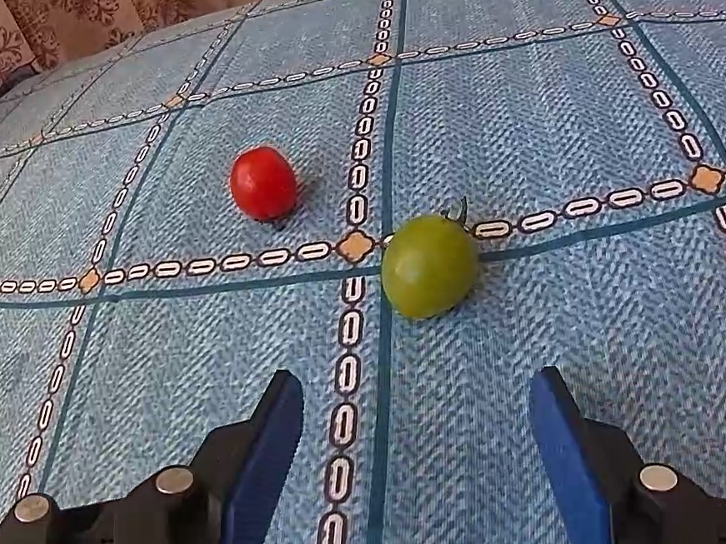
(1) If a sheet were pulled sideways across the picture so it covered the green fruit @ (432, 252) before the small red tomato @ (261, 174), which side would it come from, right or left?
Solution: right
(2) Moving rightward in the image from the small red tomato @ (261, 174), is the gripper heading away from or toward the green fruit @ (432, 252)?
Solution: toward
